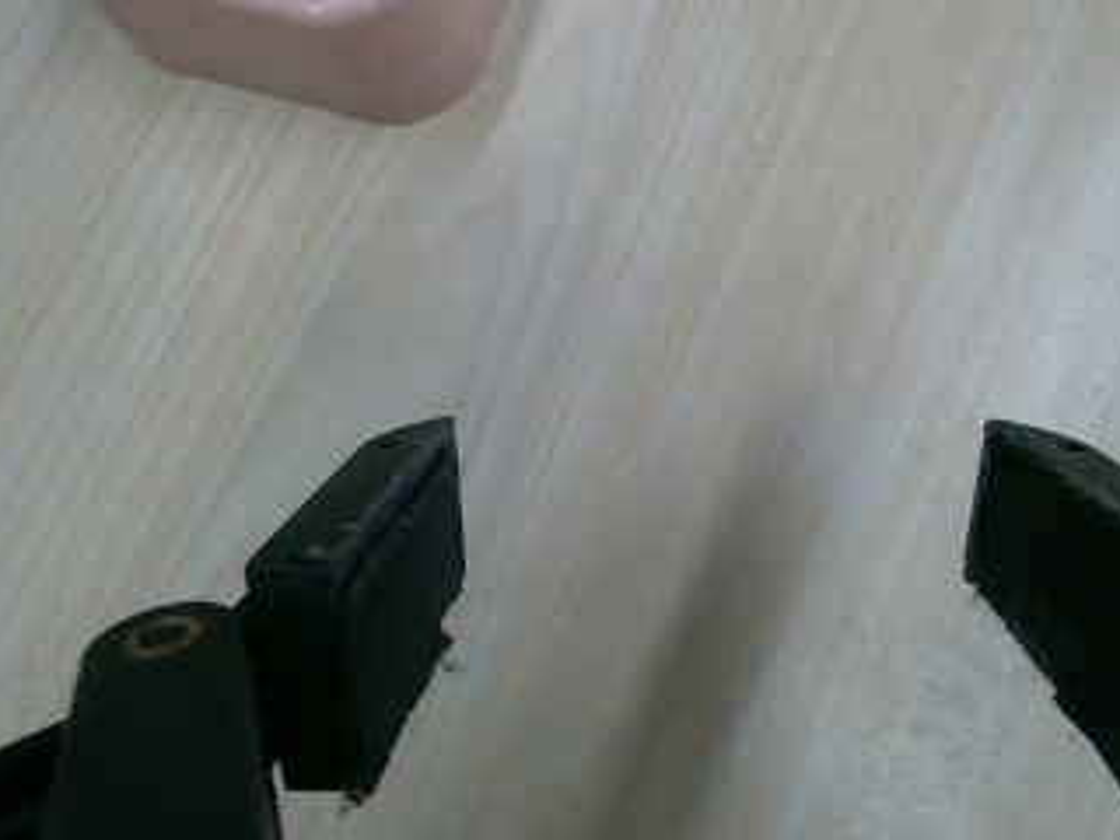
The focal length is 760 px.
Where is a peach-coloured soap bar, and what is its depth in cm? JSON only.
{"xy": [376, 61], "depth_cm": 14.7}
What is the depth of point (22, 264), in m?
0.164
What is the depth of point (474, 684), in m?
0.149
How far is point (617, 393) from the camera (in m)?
0.156
